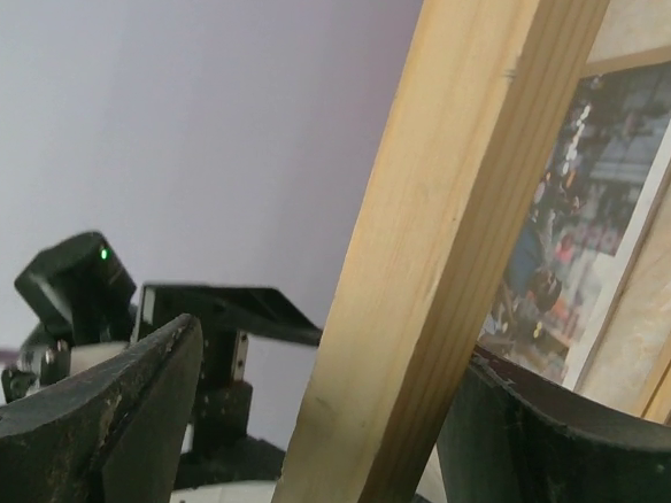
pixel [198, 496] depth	318mm
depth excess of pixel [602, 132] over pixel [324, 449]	379mm
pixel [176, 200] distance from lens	799mm
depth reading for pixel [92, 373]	93mm
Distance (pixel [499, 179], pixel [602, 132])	477mm
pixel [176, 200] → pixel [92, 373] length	745mm
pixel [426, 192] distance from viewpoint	79mm
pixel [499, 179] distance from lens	75mm
